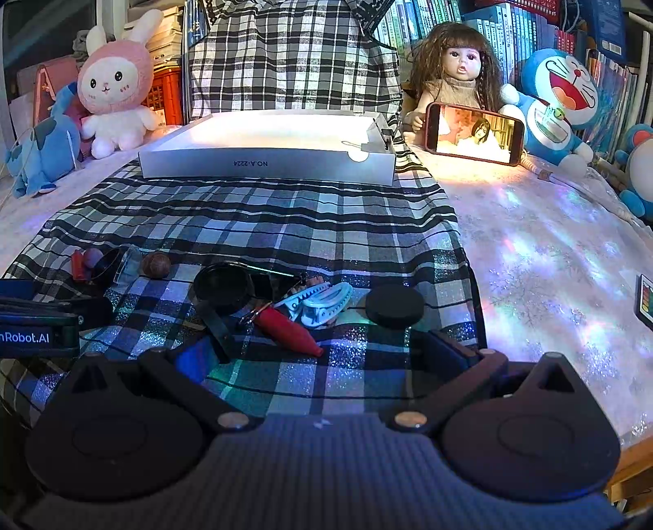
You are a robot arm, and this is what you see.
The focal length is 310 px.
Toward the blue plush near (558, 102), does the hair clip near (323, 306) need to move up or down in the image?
up
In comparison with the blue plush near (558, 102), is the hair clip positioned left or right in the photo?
left
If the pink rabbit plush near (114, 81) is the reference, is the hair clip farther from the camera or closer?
closer
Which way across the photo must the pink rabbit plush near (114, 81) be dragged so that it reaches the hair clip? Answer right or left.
right
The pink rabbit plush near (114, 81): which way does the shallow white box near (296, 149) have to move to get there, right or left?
left
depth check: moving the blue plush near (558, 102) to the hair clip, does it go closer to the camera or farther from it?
closer
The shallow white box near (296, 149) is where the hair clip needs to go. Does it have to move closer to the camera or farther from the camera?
farther
